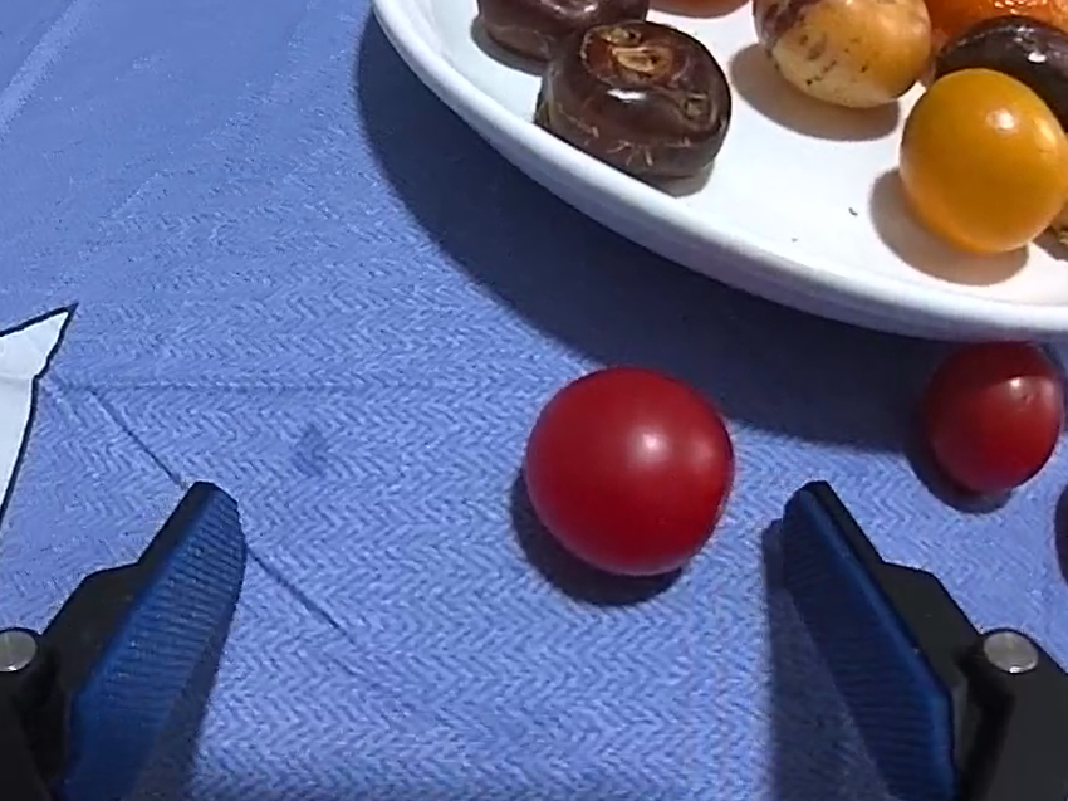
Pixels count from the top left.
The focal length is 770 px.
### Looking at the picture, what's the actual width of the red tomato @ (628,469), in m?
That'd be about 0.029 m.

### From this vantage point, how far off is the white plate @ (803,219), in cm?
It's about 15.3 cm away.

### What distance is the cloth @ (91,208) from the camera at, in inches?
Somewhere near 6.8 in.

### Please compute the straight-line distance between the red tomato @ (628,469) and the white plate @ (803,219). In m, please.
Looks like 0.079 m.

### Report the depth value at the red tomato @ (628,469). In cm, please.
That's 10.2 cm.

